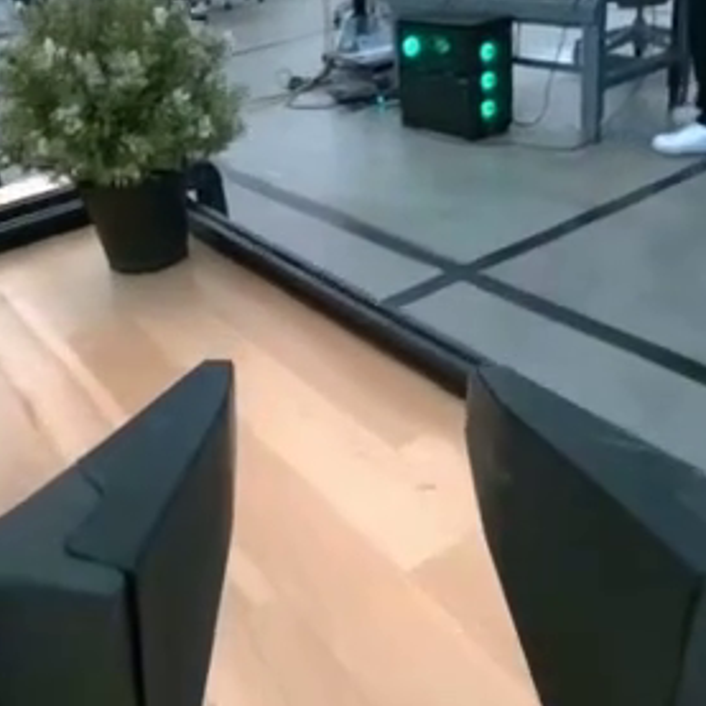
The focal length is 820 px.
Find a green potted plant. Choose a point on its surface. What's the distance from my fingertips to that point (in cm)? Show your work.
Where the fingertips would meet: pixel (345, 415), depth ≈ 10.9 cm
Green potted plant: pixel (123, 100), depth ≈ 56.0 cm
Ahead = object depth − fingertip depth = 56.0 − 10.9 = 45.1 cm
Right of the fingertips ≈ -10.7 cm
Down from the fingertips ≈ -13.8 cm
Straight-line distance = √(ahead² + right² + down²) = √(45.1² + (-10.7)² + (-13.8)²) = 48.4 cm
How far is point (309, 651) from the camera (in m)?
0.311
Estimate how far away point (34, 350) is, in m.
0.563
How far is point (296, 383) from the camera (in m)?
0.485
